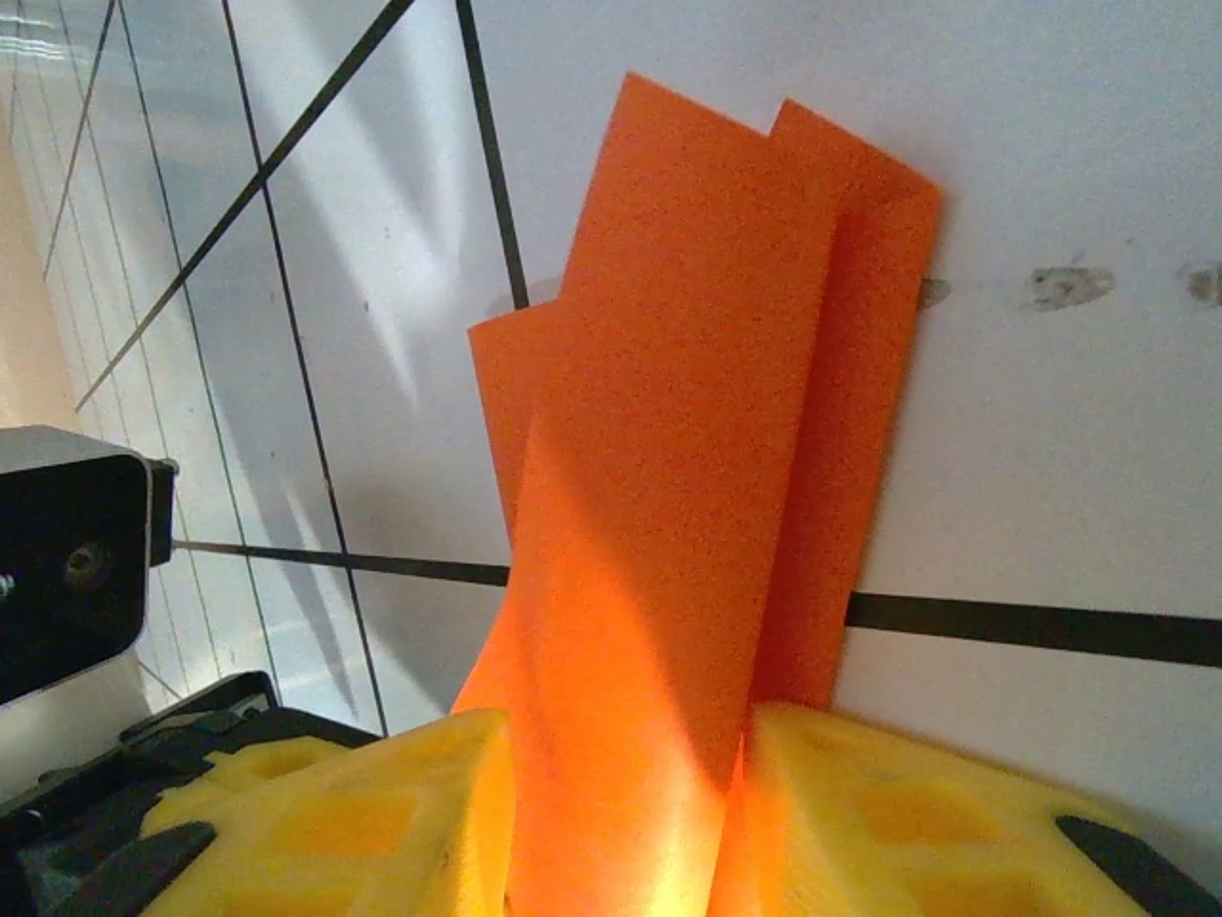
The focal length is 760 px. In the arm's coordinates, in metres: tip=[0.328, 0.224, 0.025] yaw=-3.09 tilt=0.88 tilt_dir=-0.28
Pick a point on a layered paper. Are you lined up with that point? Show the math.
Layered paper: at (707, 383)
Where the gripper would land if lowered straight down: (627, 745)
Offset right in the picture ≈ 0.012 m
Offset up in the picture ≈ 0.045 m
Picture right, in the arm's axes = (cos(yaw), sin(yaw)) = (cos(-3.09), sin(-3.09)) = (-0.999, -0.052)
Picture up, in the arm's axes = (-sin(yaw), cos(yaw)) = (0.052, -0.999)
Move = offset right × picture right + offset up × picture up = 0.012 × (-0.999, -0.052) + 0.045 × (0.052, -0.999) = (-0.010, -0.046) m
New position = tip + move = (0.328, 0.224) + (-0.010, -0.046) = (0.318, 0.178) m
Length of the move = √((-0.010)² + (-0.046)²) = 0.047 m
Lined up (within 0.02 m)? 0.047 ≥ 0.02, so no
